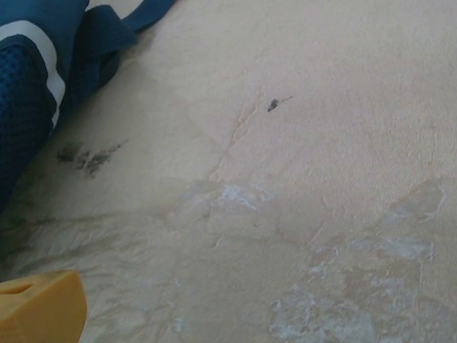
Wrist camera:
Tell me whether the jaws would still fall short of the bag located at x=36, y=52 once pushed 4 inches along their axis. No
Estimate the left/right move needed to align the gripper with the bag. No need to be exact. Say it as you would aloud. Left four inches
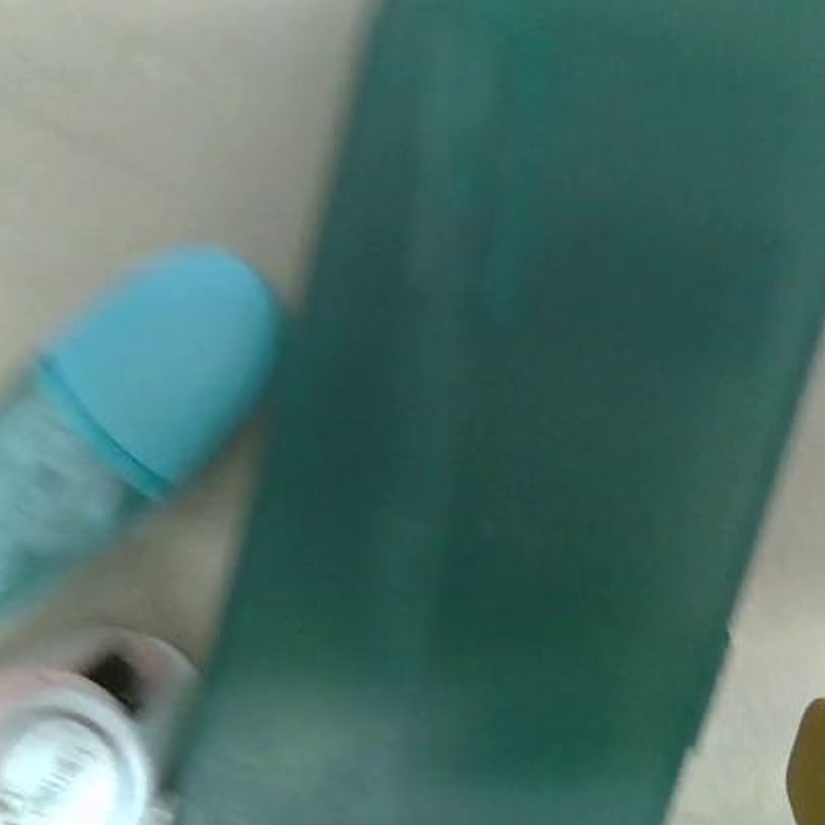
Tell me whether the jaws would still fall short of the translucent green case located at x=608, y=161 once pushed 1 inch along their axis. Yes
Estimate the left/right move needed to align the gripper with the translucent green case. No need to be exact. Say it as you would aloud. Right one inch
